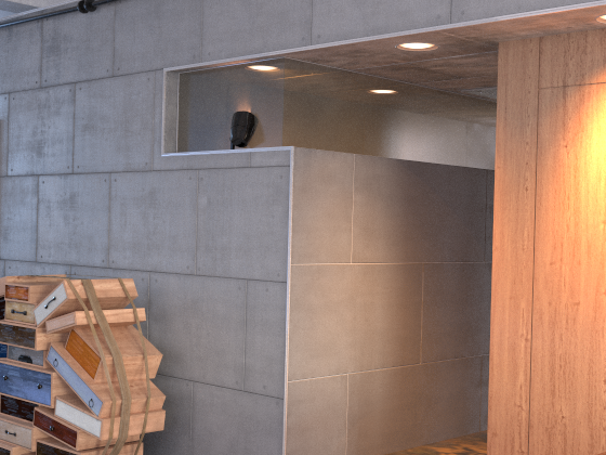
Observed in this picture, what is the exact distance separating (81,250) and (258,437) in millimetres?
2268

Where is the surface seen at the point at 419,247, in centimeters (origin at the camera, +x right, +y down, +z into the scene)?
(81, 14, 661)

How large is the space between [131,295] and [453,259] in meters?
2.31

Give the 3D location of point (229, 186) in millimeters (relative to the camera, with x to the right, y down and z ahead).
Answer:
(-462, -257, 6098)

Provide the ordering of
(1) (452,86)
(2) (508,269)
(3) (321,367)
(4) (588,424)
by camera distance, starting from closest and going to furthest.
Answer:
1. (4) (588,424)
2. (2) (508,269)
3. (3) (321,367)
4. (1) (452,86)

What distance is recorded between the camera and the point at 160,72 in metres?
6.63

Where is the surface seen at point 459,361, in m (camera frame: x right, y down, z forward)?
(1.15, 0.98, 6.97)

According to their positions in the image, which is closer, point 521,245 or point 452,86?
point 521,245

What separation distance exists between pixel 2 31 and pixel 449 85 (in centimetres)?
387

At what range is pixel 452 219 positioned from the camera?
271 inches

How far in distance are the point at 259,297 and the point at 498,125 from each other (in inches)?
70.2

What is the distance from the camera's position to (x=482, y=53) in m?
5.63

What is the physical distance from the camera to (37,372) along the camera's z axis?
6263 millimetres

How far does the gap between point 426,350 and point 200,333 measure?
1.60m

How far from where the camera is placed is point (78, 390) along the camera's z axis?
5.94 metres

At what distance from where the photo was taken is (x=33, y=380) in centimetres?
630

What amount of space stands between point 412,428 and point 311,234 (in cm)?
170

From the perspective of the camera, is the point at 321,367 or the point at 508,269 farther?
the point at 321,367

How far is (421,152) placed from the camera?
693cm

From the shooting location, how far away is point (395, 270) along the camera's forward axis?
6.43m

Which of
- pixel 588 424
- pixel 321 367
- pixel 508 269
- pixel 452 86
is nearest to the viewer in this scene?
pixel 588 424

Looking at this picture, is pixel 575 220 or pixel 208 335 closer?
pixel 575 220

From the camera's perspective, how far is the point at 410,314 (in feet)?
21.5
